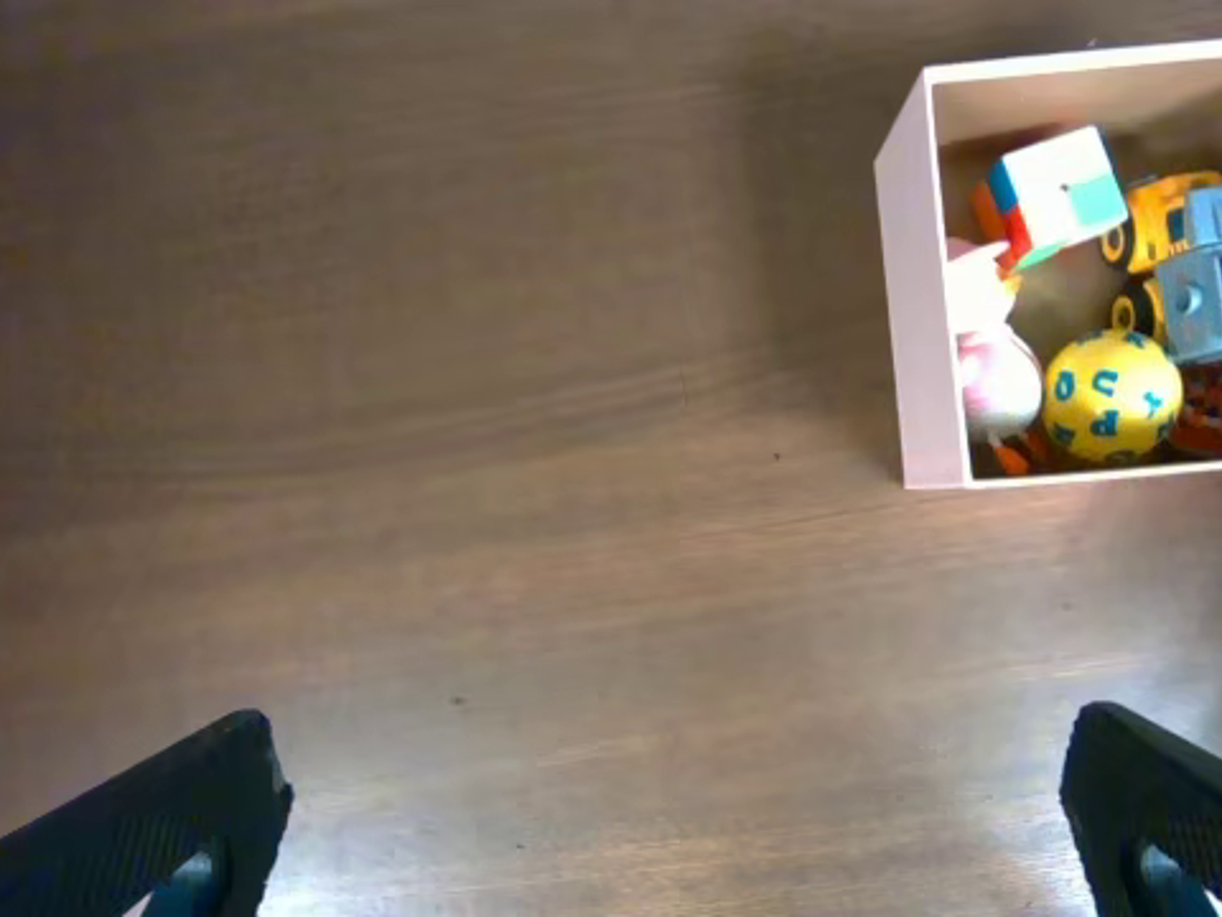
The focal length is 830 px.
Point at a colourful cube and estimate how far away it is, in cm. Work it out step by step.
Pixel: (1050, 205)
Edge pixels: (1028, 149), (1065, 246)
Span in the image = √((1065 − 1028)² + (246 − 149)²) = 104 px
Actual span ≈ 5.2 cm
Depth = focal length × actual span ÷ span in the image = 830 × 5.2 ÷ 104 = 41.5 cm
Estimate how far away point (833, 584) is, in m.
0.454
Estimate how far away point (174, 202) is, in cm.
47.4
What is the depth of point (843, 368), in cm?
46.0
